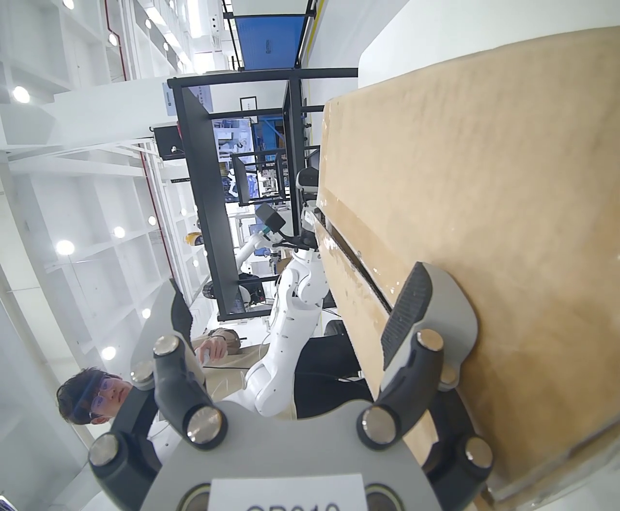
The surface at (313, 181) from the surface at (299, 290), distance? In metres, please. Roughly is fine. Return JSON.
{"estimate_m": 0.2}
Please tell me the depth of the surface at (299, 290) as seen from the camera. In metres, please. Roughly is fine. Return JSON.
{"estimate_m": 0.5}
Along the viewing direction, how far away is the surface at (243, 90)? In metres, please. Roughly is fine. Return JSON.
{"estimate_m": 3.5}
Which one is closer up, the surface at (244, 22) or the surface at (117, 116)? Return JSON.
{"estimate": "surface at (244, 22)"}
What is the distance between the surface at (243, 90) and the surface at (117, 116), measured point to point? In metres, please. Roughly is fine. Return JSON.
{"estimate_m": 2.0}
